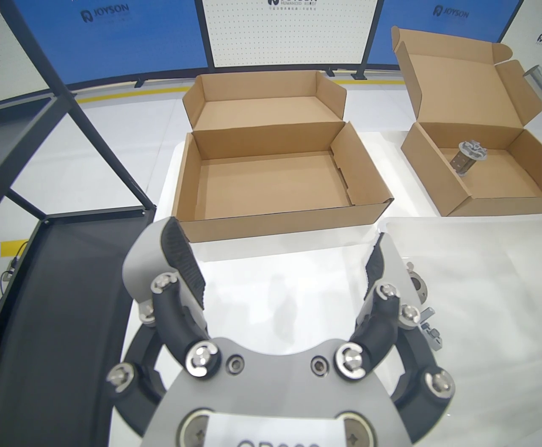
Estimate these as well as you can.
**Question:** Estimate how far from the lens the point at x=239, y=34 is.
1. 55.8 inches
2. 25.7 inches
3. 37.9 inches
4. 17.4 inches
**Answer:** 1

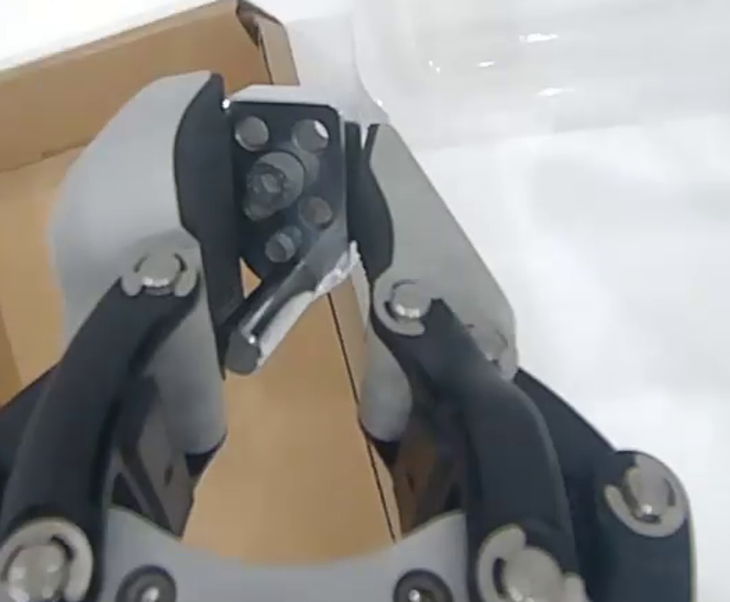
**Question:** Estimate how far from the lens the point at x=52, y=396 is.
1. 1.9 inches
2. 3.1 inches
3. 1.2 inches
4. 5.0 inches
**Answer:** 2

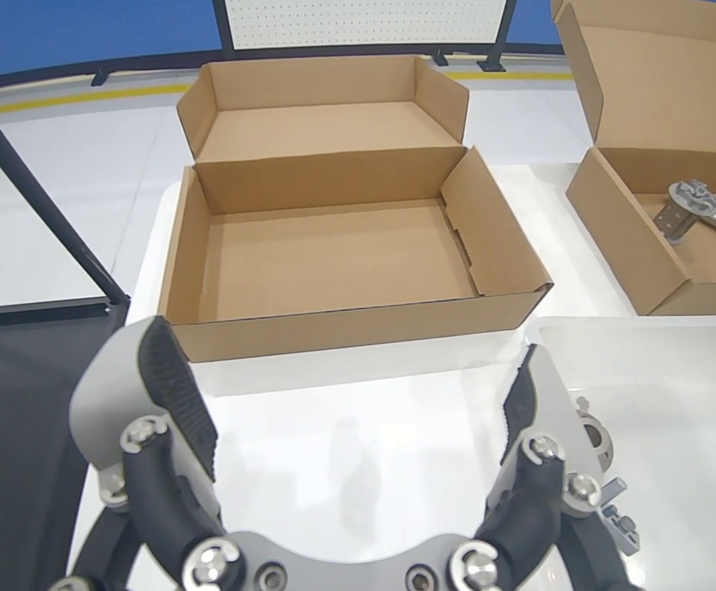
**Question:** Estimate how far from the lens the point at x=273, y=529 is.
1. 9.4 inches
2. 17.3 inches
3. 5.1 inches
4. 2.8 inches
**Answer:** 1

